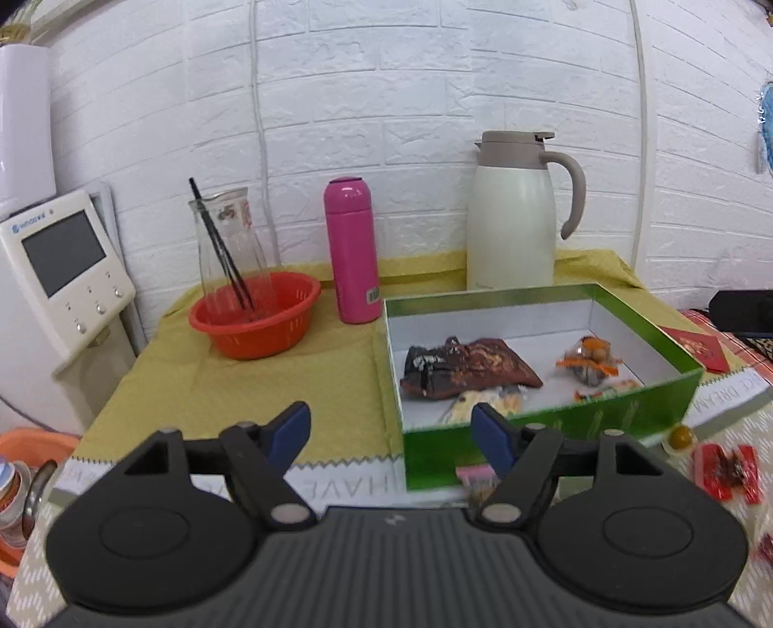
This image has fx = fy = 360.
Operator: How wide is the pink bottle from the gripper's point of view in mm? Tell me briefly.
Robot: The true width of the pink bottle is 60 millimeters.
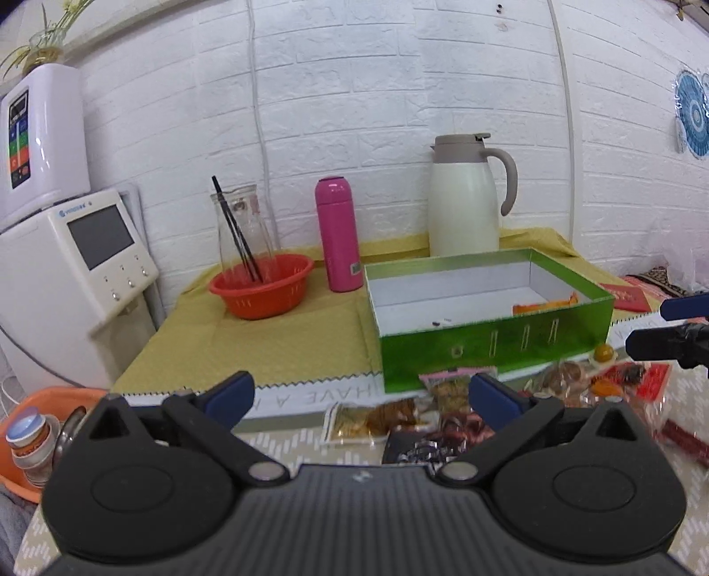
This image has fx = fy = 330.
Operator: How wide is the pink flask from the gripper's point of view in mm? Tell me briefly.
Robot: The true width of the pink flask is 61 millimeters.
